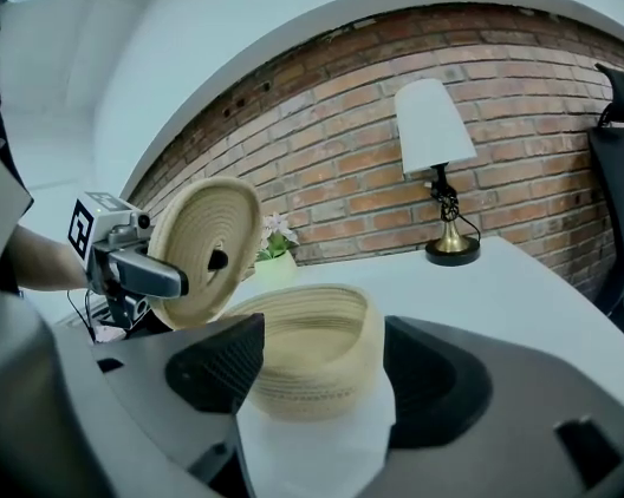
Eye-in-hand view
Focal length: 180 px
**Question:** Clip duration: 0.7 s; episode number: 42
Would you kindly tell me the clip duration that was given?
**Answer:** The clip duration given is 0.7 s.

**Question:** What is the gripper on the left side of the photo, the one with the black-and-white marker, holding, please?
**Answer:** A round woven lid

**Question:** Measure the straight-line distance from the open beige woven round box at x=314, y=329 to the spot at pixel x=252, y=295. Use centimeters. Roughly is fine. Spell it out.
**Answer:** thirty-one centimetres

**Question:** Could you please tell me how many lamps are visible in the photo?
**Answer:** There is one lamp in the photo.

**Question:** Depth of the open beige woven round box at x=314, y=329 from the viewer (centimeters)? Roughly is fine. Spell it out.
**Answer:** twenty-six centimetres

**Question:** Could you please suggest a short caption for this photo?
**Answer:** Grippers with a woven basket

